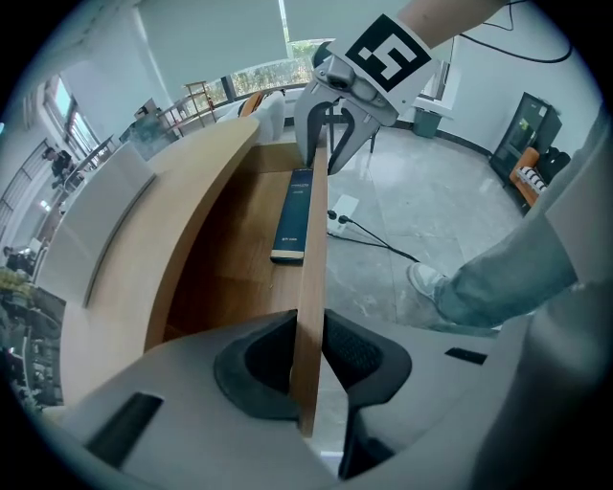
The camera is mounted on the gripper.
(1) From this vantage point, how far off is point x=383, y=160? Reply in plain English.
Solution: The estimated depth of point x=383, y=160 from the camera is 957 mm.
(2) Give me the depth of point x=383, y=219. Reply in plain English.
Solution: The depth of point x=383, y=219 is 673 mm.
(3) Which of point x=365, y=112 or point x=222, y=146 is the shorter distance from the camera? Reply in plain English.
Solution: Between point x=365, y=112 and point x=222, y=146, the one that comes first in depth is point x=365, y=112.
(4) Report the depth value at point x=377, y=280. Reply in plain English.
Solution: The z-distance from the camera to point x=377, y=280 is 530 mm.
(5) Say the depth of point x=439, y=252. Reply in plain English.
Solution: Point x=439, y=252 sits 557 mm from the camera.
